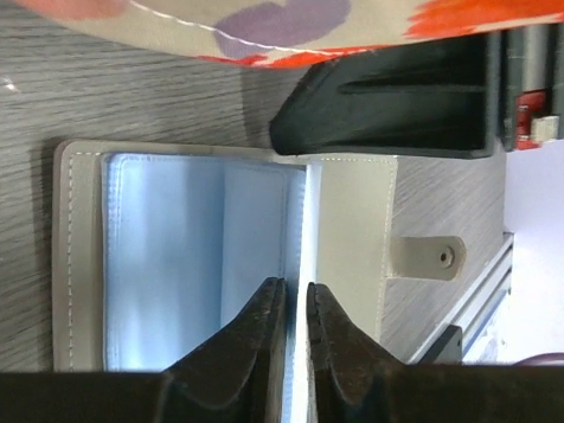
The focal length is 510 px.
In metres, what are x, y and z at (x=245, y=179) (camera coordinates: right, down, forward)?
(-0.011, -0.010, 0.163)

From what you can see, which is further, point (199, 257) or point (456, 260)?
point (456, 260)

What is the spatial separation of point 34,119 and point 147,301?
6.1cm

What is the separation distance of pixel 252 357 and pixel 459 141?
11.5cm

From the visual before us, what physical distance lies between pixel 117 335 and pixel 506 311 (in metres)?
0.559

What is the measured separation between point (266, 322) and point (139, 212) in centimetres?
6.9

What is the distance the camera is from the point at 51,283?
0.468 ft

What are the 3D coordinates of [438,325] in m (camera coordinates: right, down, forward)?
(0.129, 0.094, 0.412)

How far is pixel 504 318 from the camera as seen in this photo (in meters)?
0.591

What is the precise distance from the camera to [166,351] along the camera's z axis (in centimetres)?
16.3

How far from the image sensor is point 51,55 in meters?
0.137

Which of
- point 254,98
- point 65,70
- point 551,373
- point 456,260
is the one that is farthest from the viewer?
point 456,260

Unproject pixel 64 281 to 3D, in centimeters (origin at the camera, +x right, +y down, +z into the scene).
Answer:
(-6.1, 2.0, 14.5)

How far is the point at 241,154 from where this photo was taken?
199 mm

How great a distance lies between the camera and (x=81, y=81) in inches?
5.68

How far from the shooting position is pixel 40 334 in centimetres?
14.1

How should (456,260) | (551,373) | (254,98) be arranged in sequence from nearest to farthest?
(551,373)
(254,98)
(456,260)

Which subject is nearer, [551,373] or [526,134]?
[551,373]

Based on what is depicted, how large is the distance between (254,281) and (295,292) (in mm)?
19

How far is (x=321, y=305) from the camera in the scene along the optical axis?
0.386ft

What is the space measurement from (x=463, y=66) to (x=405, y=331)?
0.237 metres

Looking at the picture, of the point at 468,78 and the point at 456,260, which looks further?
the point at 456,260

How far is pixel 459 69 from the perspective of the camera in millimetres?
161
